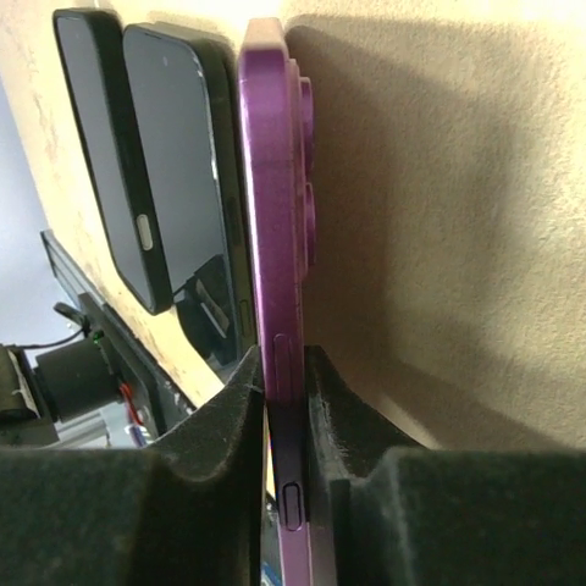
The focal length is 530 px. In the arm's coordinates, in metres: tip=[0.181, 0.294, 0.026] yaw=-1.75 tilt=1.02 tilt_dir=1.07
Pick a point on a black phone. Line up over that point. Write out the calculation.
Black phone: at (177, 60)
Going straight down, the gripper lands at: (338, 333)
Error right in the picture ≈ -0.071 m
Error up in the picture ≈ 0.064 m
Picture right, in the arm's axes = (cos(yaw), sin(yaw)) = (cos(-1.75), sin(-1.75)) = (-0.178, -0.984)
Picture up, in the arm's axes = (-sin(yaw), cos(yaw)) = (0.984, -0.178)
Move = error right × picture right + error up × picture up = -0.071 × (-0.178, -0.984) + 0.064 × (0.984, -0.178) = (0.076, 0.058) m
Target = tip + move = (0.181, 0.294) + (0.076, 0.058) = (0.257, 0.352) m
Length of the move = √(0.076² + 0.058²) = 0.096 m
Lined up before the move (within 0.02 m)? 0.096 ≥ 0.02, so no
